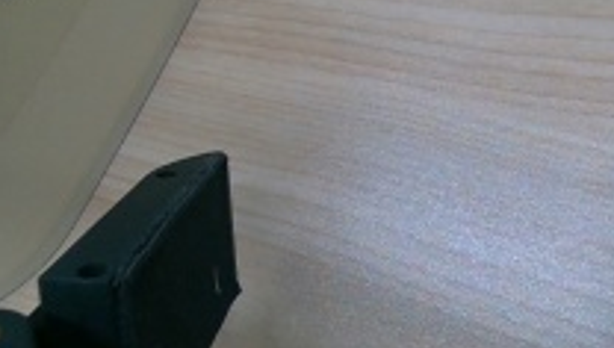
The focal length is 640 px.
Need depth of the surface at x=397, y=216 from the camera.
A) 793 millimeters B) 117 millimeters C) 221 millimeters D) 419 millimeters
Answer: B)
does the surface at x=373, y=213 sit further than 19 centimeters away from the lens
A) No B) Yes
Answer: A)
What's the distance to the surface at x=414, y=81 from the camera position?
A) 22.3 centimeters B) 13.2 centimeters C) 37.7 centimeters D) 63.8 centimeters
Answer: B)
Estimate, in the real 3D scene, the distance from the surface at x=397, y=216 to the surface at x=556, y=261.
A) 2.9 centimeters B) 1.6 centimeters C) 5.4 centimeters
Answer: A)
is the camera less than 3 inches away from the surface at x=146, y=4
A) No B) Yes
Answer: A)
